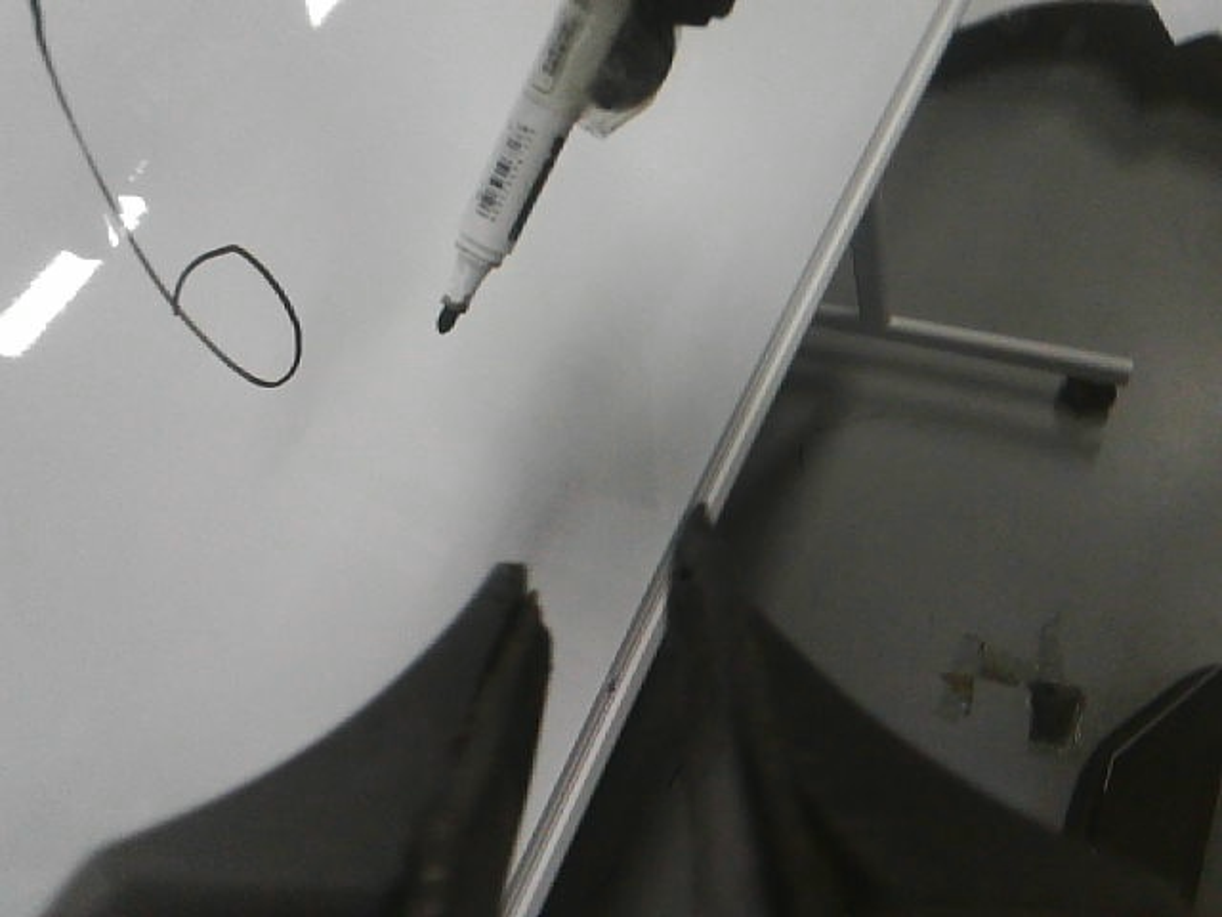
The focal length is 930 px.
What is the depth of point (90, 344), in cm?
30.4
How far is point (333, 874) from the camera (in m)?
0.056
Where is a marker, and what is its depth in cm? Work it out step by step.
Position in the image: (554, 100)
Edges: (494, 147), (548, 172)
Apparent size = √((548 - 494)² + (172 - 147)²) = 60 px
Real size ≈ 1.4 cm
Depth = focal length · real size / apparent size = 930 · 1.4 / 60 = 21.7 cm
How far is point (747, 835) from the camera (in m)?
0.075
